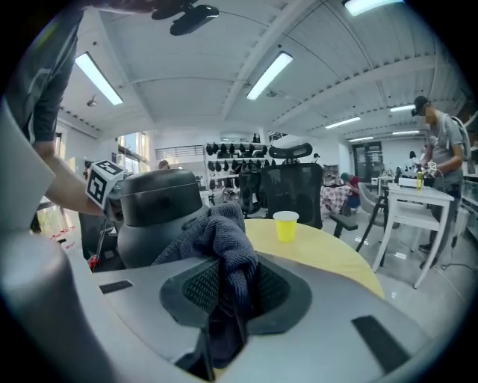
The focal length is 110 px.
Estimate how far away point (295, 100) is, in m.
2.283
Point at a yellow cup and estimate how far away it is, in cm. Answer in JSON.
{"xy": [285, 224], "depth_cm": 29.6}
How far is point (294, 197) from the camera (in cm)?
87.9
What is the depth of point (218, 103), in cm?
236.6
